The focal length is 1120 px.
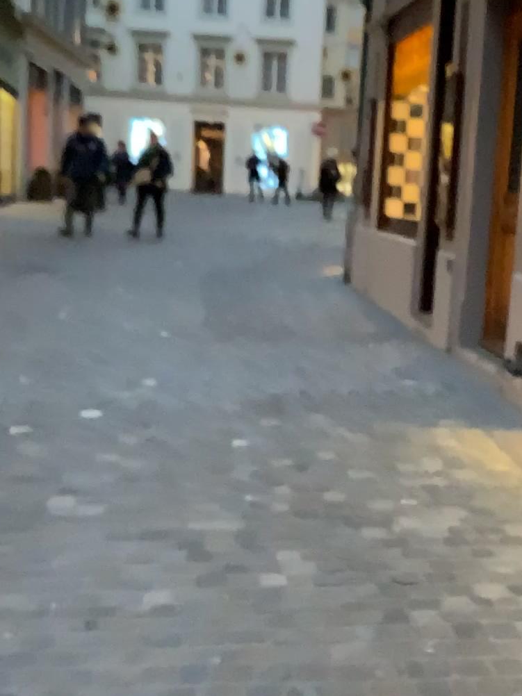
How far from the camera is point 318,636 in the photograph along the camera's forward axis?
2.92 m

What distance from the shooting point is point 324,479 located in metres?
4.31

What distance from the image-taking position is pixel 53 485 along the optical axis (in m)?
4.18

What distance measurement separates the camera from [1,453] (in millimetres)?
4559

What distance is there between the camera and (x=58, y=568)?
338 cm

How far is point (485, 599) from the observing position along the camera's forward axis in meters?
3.16
